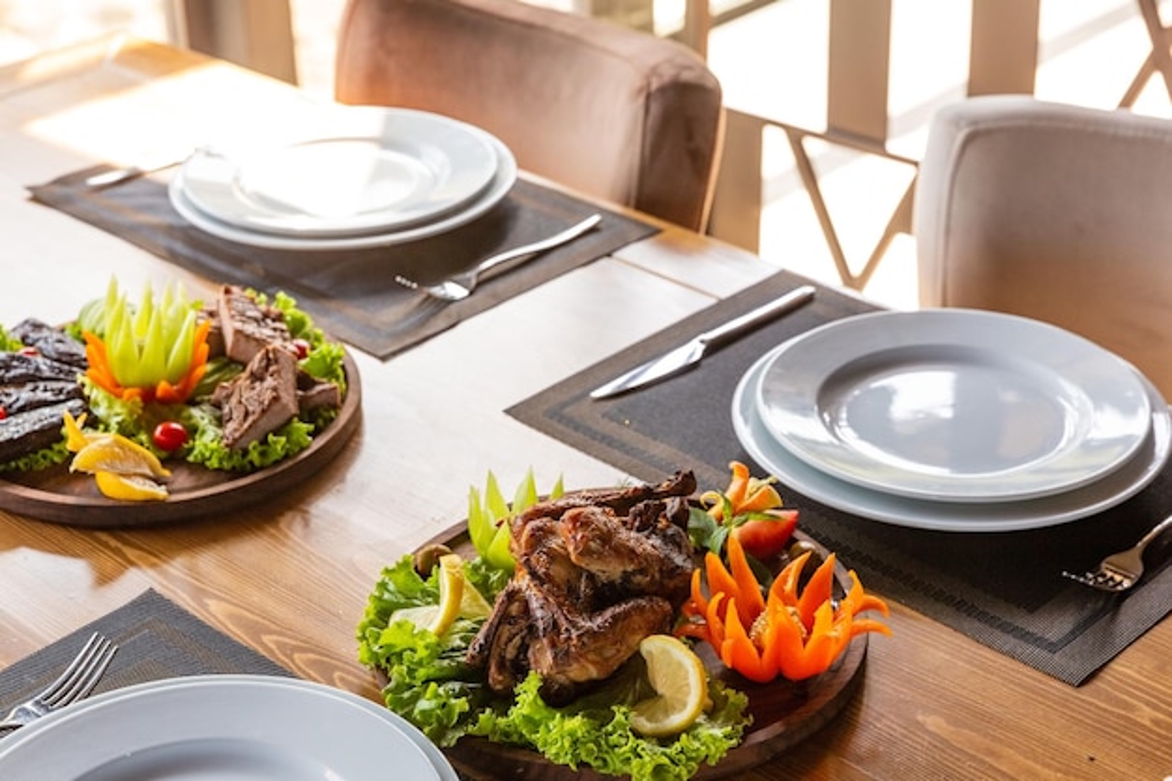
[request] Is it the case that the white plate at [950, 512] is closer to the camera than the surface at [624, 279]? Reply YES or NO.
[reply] YES
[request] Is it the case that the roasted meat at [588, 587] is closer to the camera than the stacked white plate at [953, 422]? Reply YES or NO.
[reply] YES
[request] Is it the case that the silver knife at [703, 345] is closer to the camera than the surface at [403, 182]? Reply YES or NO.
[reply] YES
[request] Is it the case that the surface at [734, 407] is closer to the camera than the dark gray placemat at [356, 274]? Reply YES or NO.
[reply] YES
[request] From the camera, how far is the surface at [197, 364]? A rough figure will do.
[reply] Looks like 5 feet.
